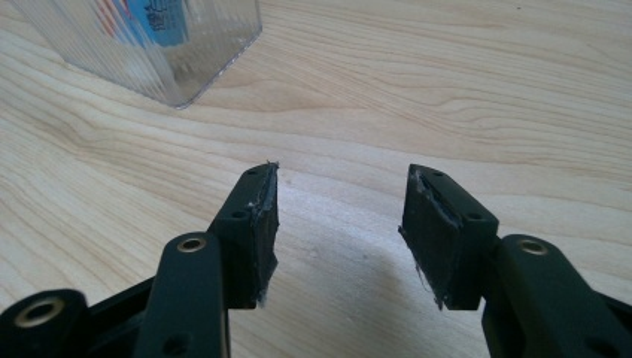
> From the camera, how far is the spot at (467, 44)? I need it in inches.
7.3
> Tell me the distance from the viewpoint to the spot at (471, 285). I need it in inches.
2.9
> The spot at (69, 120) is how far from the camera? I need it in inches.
6.7
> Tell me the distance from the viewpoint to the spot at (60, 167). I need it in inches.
6.1
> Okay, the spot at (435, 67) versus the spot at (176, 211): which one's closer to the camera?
spot at (176, 211)
